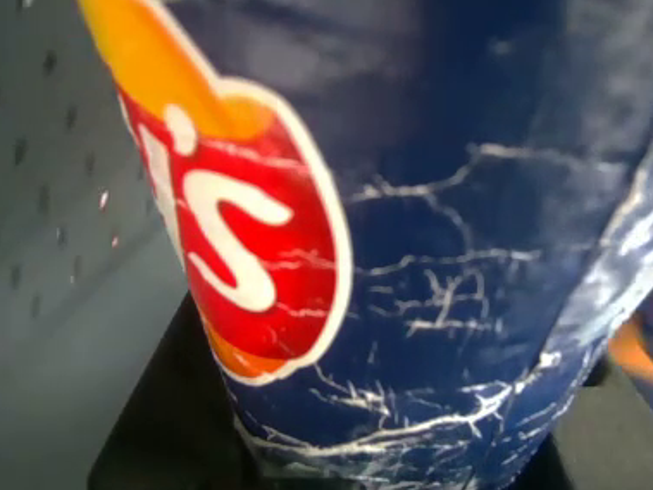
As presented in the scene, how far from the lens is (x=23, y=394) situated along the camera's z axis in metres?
0.256

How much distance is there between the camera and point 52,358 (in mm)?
266

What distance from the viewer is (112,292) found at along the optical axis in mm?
285

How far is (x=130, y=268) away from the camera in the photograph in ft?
0.953
